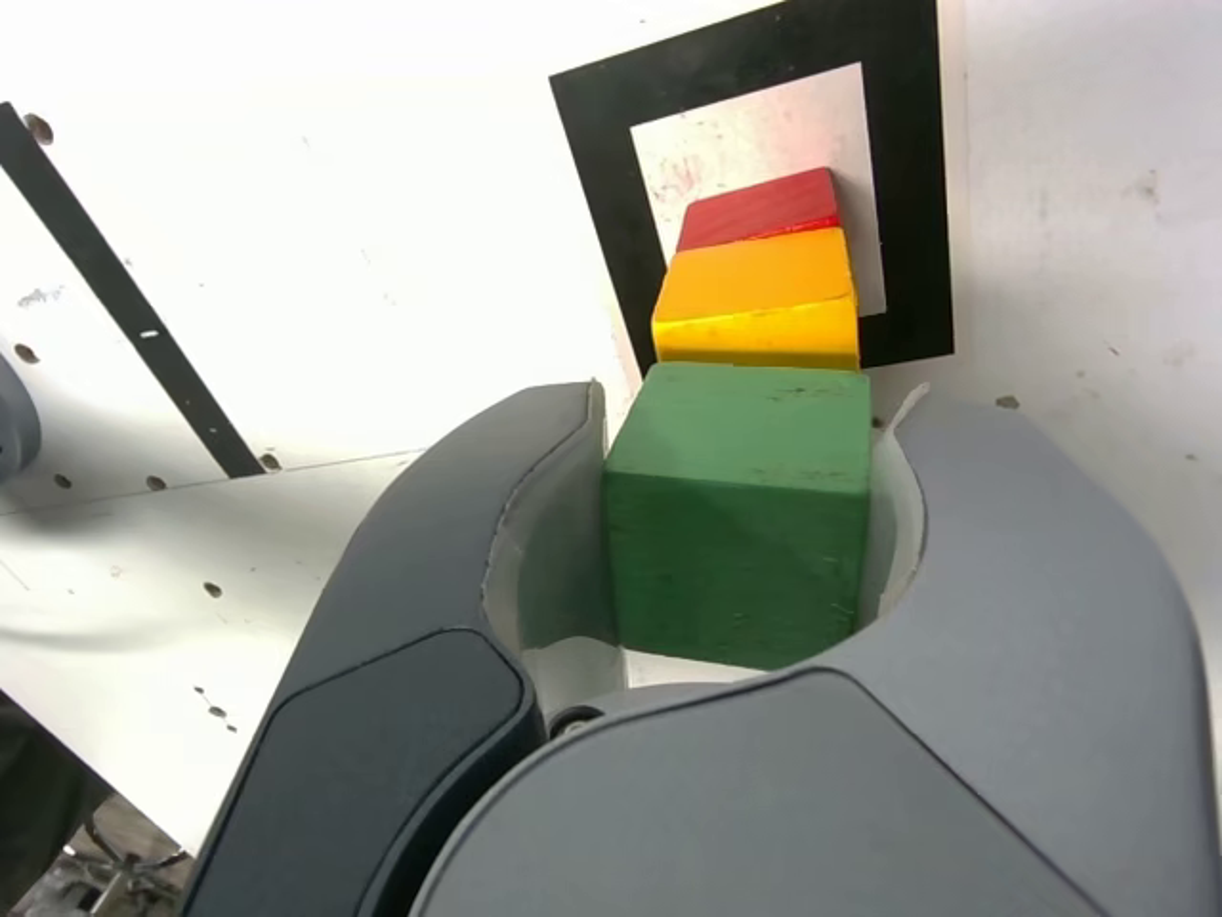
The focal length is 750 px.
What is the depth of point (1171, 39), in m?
0.172
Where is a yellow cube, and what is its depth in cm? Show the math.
Location: (760, 300)
Edges: (659, 298), (856, 298)
Size in pixels = 856 - 659 = 197 px
Actual size: about 4.1 cm
Depth = focal length * actual size / size in pixels = 750 * 4.1 / 197 = 15.6 cm
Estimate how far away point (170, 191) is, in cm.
24.2
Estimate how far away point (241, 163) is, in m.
0.231
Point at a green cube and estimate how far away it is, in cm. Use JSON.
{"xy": [736, 476], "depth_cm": 11.0}
